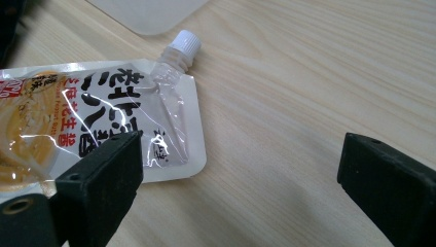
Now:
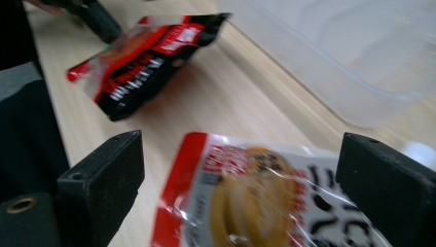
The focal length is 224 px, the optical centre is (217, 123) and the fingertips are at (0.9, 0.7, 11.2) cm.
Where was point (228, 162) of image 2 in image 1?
[3, 89]
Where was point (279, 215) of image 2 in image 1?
[47, 122]
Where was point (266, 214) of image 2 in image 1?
[33, 124]
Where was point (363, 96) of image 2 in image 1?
out of view
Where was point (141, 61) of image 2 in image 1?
out of view
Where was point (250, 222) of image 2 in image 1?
[13, 135]
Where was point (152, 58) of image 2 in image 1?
out of view
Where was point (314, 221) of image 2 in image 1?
[84, 118]
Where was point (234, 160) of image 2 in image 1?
[10, 86]
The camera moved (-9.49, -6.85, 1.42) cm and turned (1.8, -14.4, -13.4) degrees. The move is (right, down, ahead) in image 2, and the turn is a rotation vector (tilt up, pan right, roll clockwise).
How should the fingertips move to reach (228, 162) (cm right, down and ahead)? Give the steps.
Same point in image 1: (3, 89)
Lens distortion: small
With the camera's turn undone = (3, 89) rotated by (-1.8, 14.4, 13.4) degrees = (102, 67)
Parallax in x = 102 − 228 = -126 px
Pixels from centre = 102 − 217 = -115 px
Depth = (focal length × move right − pixels from centre × move ahead) ÷ parallax = (224 × (-9.49) − (-115) × 1.42) ÷ (-126) = (-2125.76 − (-163.3)) ÷ (-126) = -1962.46 ÷ (-126) = 15.6 cm
Right of the camera = (x − centre x) × depth ÷ focal length = (228 − 217) × 15.6 ÷ 224 = 0.8 cm
Down from the camera = (y − centre y) × depth ÷ focal length = (162 − 123) × 15.6 ÷ 224 = 2.7 cm
From the fingertips = (right, down, depth) − fingertips = (0.8, 2.7, 15.6) − (0.9, 0.7, 11.2) = (-0.1, 2.0, 4.4) cm
Is that point where the fingertips would close? no
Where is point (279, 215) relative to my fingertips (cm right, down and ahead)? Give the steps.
Same point in image 1: (47, 122)
Lens distortion: small
With the camera's turn undone = (47, 122) rotated by (-1.8, 14.4, 13.4) degrees = (126, 101)
Parallax in x = 126 − 279 = -153 px
Pixels from centre = 126 − 217 = -91 px
Depth = (focal length × move right − pixels from centre × move ahead) ÷ parallax = (224 × (-9.49) − (-91) × 1.42) ÷ (-153) = (-2125.76 − (-129.22)) ÷ (-153) = -1996.54 ÷ (-153) = 13.0 cm
Right of the camera = (x − centre x) × depth ÷ focal length = (279 − 217) × 13.0 ÷ 224 = 3.6 cm
Down from the camera = (y − centre y) × depth ÷ focal length = (215 − 123) × 13.0 ÷ 224 = 5.3 cm
From the fingertips = (right, down, depth) − fingertips = (3.6, 5.3, 13.0) − (0.9, 0.7, 11.2) = (2.7, 4.6, 1.8) cm
Is that point where the fingertips would close? no
